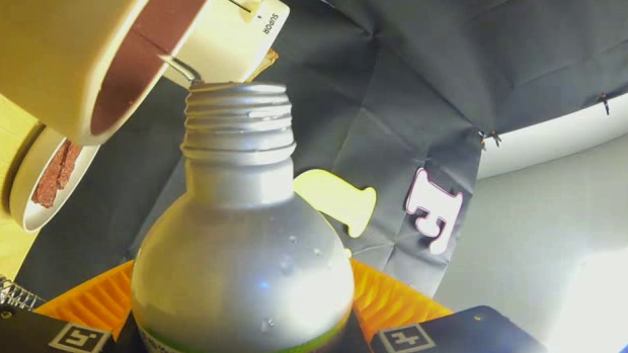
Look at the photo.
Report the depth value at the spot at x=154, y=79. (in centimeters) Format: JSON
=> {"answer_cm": 9.6}
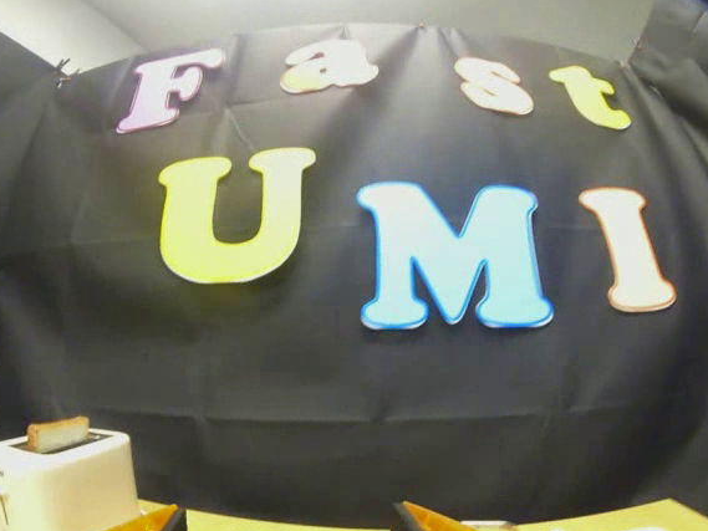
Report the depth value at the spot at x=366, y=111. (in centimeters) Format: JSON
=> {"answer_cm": 84.0}
